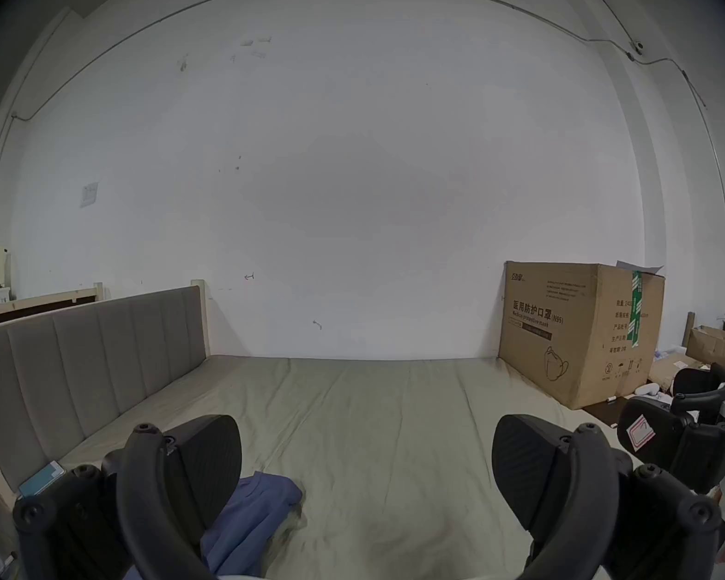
Q: What's the range from the camera to the spot at pixel (273,511)?
[a] 7.6 inches
[b] 13.6 inches
A: [b] 13.6 inches
Q: How far does the spot at pixel (450,265) lie from the point of view of this shot?
[a] 288.1 inches
[b] 86.1 inches
[c] 157.5 inches
[d] 47.1 inches
A: [d] 47.1 inches
Q: Tell me the distance from the camera to the spot at pixel (485,450).
[a] 71.0 inches
[b] 38.2 inches
[c] 20.5 inches
[d] 132.2 inches
A: [c] 20.5 inches
Q: distance from camera to the spot at pixel (401,114)?
[a] 21.9 inches
[b] 89.1 inches
[c] 44.2 inches
A: [c] 44.2 inches
Q: Range to the spot at pixel (444,371)?
[a] 41.5 inches
[b] 26.1 inches
[c] 16.4 inches
[d] 10.4 inches
A: [a] 41.5 inches
Q: quick q: the spot at pixel (267,273) under 70 inches from the cam?
[a] Yes
[b] No
A: [a] Yes
Q: Quick one: depth of the spot at pixel (376,228)?
[a] 46.2 inches
[b] 73.1 inches
A: [a] 46.2 inches
